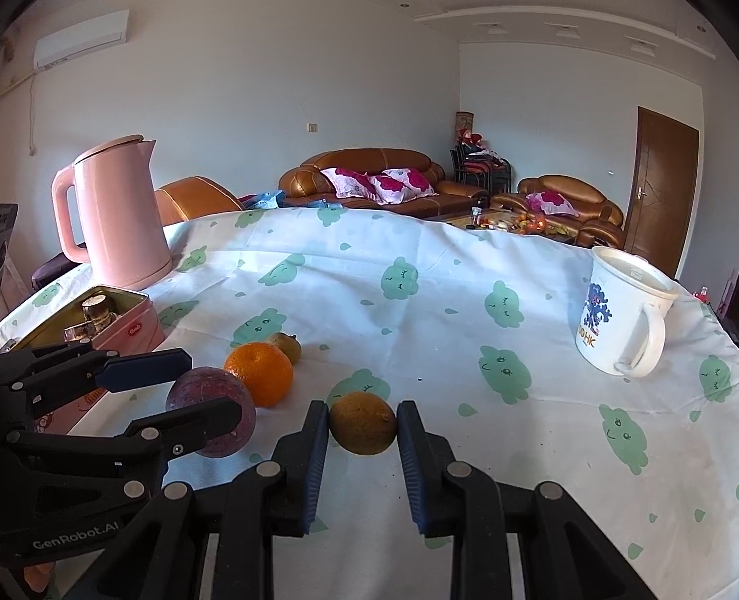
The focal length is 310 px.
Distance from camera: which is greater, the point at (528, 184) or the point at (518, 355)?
The point at (528, 184)
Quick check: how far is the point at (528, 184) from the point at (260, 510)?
About 159.7 inches
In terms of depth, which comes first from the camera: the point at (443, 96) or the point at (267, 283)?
The point at (267, 283)
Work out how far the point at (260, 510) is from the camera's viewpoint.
About 2.2 inches
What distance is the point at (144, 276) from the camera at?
About 14.4 inches
